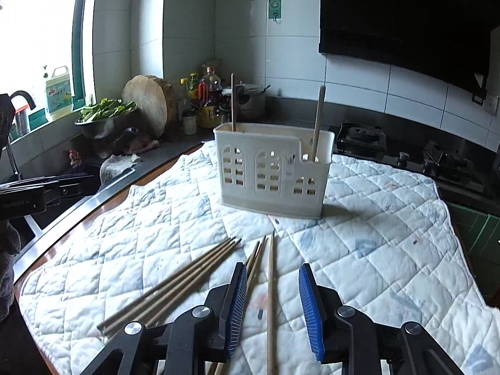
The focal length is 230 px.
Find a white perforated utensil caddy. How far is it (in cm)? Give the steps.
Location: (267, 174)
Edges: (218, 162), (327, 176)
Apparent span = √((327 − 218)² + (176 − 162)²) = 110 px
True span ≈ 18.5 cm
Depth = focal length × true span / apparent span = 230 × 18.5 / 110 = 38.7 cm
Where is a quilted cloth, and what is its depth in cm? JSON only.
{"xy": [382, 244], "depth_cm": 34.5}
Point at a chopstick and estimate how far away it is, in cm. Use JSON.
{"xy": [142, 300], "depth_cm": 24.2}
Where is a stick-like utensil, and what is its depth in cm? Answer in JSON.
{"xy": [312, 157], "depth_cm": 33.0}
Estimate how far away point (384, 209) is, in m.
0.429
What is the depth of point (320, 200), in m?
0.378
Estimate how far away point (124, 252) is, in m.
0.311
